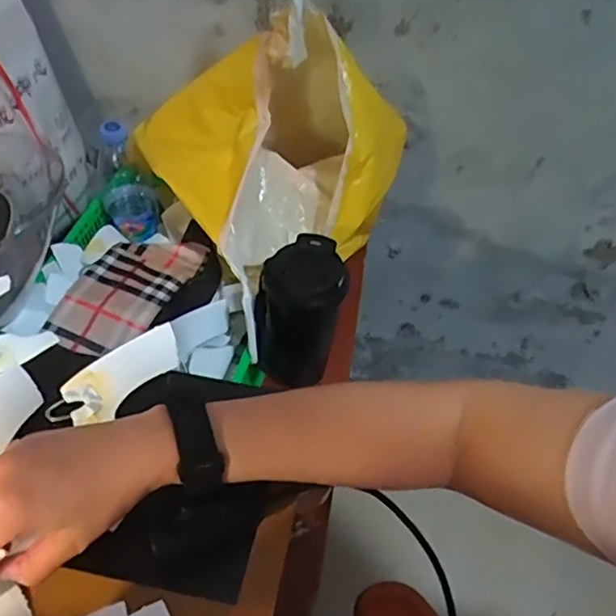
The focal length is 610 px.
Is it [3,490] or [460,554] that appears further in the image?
[460,554]

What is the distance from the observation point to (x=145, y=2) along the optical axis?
775mm

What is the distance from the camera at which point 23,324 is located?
2.274ft

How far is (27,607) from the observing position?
381mm

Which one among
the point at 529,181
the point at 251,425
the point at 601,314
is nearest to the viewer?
the point at 251,425

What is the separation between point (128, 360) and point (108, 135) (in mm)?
373

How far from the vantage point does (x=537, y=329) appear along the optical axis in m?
1.087

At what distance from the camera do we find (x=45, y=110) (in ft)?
2.523

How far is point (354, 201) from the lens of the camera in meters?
0.721

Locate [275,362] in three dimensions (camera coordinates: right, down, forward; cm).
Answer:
(-3.9, 6.5, 72.1)

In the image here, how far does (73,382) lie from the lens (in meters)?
0.487

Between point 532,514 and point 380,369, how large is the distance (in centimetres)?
95.8

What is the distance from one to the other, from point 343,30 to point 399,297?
52.2 cm

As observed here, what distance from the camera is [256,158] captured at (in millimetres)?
738

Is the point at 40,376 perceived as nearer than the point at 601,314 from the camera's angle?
Yes

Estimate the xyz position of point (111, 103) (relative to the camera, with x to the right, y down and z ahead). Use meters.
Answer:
(-0.293, -0.305, 0.899)

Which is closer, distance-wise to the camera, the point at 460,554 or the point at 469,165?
the point at 469,165

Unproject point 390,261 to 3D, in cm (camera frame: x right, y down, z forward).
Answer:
(15.0, -8.5, 111.2)

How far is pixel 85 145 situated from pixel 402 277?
590 millimetres

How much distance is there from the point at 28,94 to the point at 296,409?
0.574 metres

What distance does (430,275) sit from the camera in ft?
3.596

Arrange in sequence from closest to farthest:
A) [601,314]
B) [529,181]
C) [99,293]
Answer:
1. [99,293]
2. [529,181]
3. [601,314]

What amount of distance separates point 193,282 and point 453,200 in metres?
0.509
